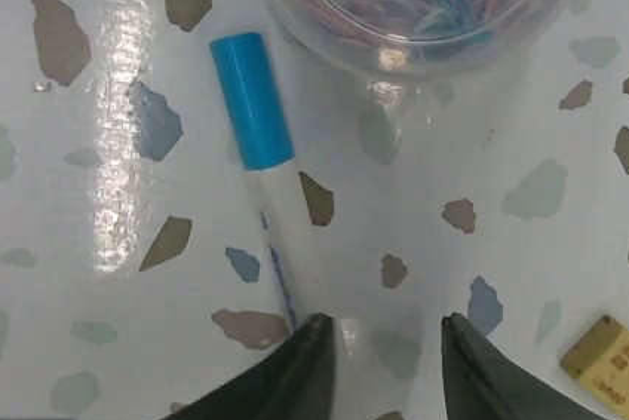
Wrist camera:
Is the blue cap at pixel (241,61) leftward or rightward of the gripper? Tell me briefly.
From what I can see, left.
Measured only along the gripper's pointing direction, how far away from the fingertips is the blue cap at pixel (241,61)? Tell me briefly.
3.7 cm in the pointing direction.
